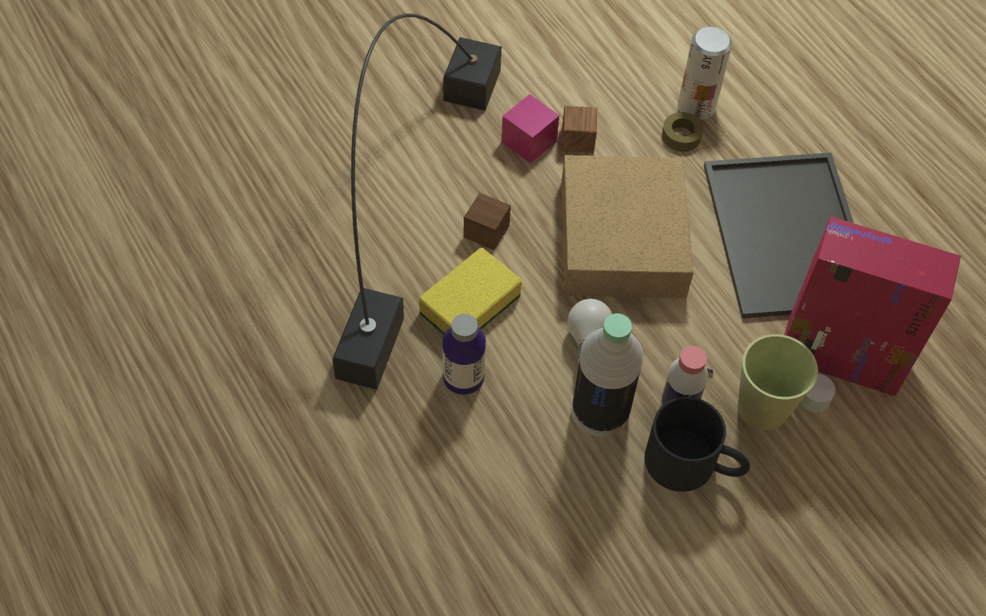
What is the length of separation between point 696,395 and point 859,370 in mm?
217

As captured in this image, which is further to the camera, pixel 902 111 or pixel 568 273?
pixel 902 111

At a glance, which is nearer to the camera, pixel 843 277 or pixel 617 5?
pixel 843 277

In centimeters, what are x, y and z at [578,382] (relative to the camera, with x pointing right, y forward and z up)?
(9.8, 149.6, -8.4)

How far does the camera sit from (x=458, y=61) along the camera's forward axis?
5.919 feet

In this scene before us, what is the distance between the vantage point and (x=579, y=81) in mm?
1860

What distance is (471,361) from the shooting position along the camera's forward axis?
151.8cm

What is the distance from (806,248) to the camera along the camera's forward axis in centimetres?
170.9

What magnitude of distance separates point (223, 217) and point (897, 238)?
0.84 meters

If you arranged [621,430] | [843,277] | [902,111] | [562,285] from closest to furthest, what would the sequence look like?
[843,277], [621,430], [562,285], [902,111]

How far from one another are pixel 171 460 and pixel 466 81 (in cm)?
64.5

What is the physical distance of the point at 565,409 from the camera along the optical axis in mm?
1573

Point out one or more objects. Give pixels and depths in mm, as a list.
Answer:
- box [625, 227]: 1651 mm
- mug [689, 439]: 1551 mm

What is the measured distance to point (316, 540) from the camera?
4.834 ft

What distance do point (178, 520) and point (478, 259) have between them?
47.9cm

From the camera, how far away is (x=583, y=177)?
1.69 meters

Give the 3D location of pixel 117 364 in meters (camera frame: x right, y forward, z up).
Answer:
(-0.453, 1.590, -0.068)

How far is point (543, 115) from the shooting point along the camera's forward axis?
1753mm
